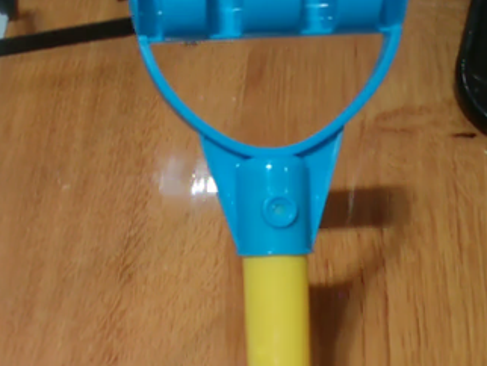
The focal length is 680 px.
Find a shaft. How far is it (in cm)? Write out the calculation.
Pixel: (276, 327)
Endpoints: (247, 351), (311, 349)
Apparent size = √((311 − 247)² + (351 − 349)²) = 64 px
Actual size ≈ 1.6 cm
Distance = focal length × actual size ÷ apparent size = 680 × 1.6 ÷ 64 = 17.0 cm
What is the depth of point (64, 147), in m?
0.415
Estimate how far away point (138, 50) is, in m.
0.439
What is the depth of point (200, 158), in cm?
40.0
